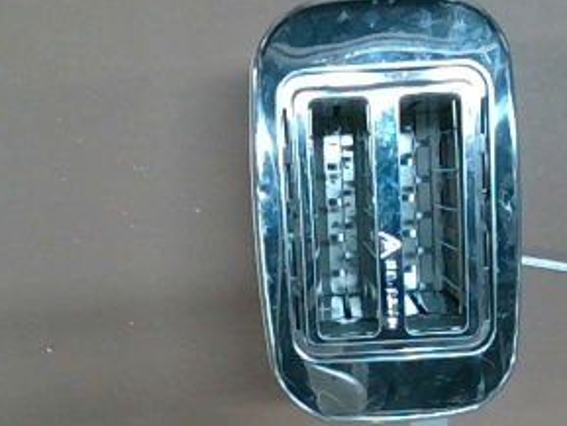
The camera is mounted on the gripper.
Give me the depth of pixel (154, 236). Around 62.3 centimeters.
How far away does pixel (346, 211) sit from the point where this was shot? Around 46.6 centimeters.
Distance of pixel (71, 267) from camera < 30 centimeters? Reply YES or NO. NO.
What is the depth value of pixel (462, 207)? Around 44.2 centimeters.
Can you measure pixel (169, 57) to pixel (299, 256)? Around 24.7 centimeters.
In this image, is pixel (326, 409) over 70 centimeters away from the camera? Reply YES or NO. NO.
